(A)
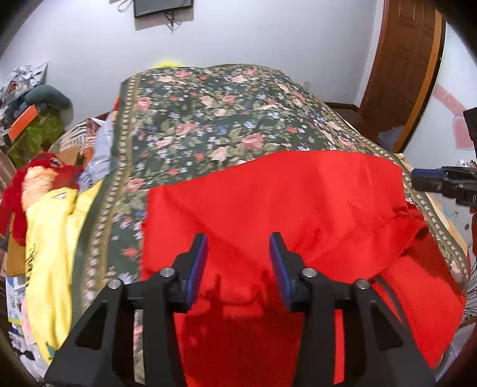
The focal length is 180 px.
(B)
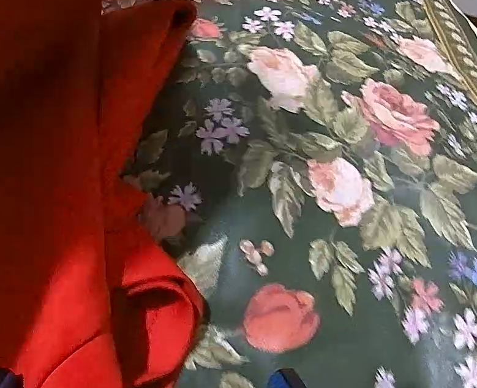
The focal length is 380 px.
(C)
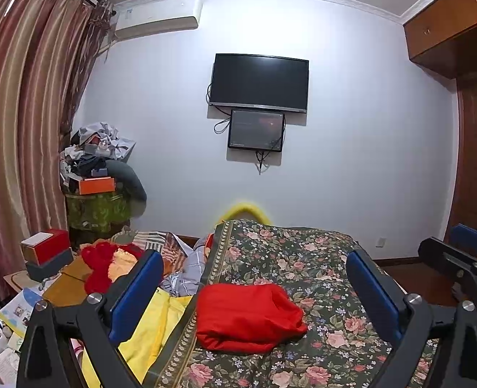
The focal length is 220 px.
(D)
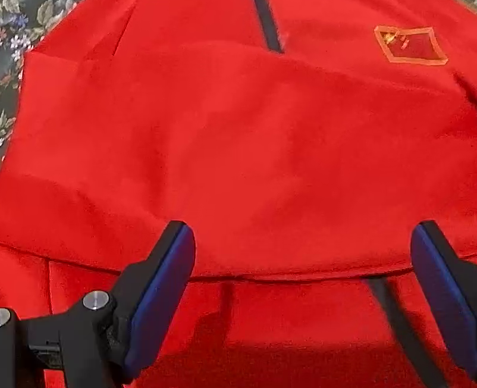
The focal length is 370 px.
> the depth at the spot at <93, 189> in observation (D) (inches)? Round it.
about 9 inches
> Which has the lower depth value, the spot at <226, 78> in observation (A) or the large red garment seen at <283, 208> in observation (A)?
the large red garment seen at <283, 208> in observation (A)
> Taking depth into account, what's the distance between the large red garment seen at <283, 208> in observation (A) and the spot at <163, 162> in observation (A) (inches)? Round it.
about 11 inches
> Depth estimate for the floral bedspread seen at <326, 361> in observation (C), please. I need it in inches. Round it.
about 12 inches
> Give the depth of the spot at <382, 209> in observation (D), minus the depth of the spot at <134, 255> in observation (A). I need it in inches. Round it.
-1 inch
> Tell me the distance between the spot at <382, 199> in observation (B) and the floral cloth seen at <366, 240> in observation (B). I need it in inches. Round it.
about 1 inch
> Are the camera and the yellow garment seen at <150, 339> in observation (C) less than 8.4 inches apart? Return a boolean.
false
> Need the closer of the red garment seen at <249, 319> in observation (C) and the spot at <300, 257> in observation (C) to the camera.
the red garment seen at <249, 319> in observation (C)
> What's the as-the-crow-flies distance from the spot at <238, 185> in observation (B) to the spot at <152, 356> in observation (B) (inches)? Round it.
about 3 inches
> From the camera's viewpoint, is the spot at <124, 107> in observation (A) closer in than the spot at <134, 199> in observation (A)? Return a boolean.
false
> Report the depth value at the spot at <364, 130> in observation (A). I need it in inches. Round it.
about 58 inches
